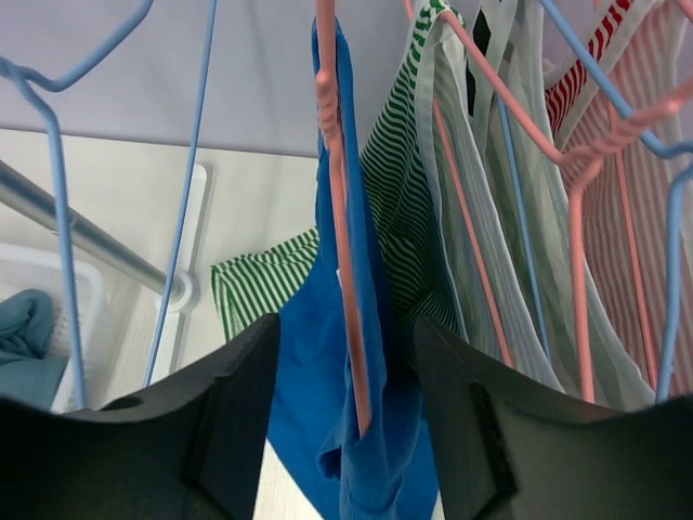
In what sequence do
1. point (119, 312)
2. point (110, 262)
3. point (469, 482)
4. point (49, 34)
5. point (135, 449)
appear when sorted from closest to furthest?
point (135, 449) < point (469, 482) < point (110, 262) < point (49, 34) < point (119, 312)

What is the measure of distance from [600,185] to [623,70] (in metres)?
0.07

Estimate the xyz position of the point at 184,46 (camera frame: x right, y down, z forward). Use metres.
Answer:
(-0.174, -0.229, 0.440)

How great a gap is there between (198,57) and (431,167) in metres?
0.31

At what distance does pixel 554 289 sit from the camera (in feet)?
0.80

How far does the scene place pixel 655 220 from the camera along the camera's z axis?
9.10 inches

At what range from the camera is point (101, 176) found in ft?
2.03

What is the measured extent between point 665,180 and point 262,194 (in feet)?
1.60

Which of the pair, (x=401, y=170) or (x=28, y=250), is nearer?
(x=401, y=170)

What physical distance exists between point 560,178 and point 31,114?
2.307 ft

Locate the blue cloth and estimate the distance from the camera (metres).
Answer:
[314, 433], 0.496 metres

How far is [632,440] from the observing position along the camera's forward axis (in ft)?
0.12

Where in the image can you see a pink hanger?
(338,217)

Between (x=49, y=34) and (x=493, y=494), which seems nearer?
(x=493, y=494)

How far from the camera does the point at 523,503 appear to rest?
6.0 centimetres

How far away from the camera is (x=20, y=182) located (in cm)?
26.4

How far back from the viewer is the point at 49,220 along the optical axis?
0.30 m

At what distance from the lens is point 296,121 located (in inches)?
21.80

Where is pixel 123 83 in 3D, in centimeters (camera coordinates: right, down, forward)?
(-27.6, -22.0, 51.1)
